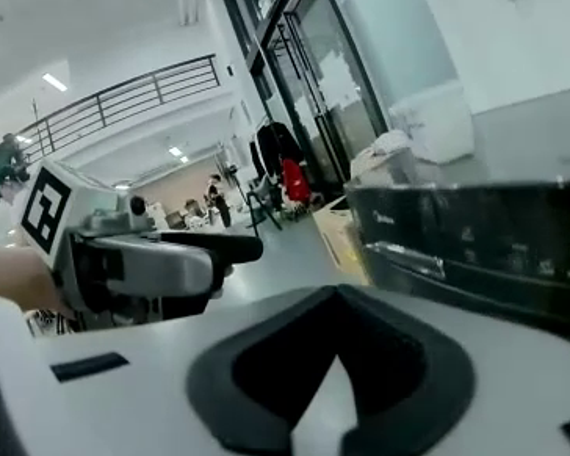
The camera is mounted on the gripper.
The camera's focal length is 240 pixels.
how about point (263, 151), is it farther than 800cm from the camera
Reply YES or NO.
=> NO
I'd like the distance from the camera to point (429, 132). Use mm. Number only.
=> 239
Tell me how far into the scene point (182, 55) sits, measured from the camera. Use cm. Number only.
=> 426.1
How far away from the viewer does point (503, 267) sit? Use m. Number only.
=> 0.174
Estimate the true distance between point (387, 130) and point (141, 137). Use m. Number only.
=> 4.763
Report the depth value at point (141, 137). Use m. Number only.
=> 4.384
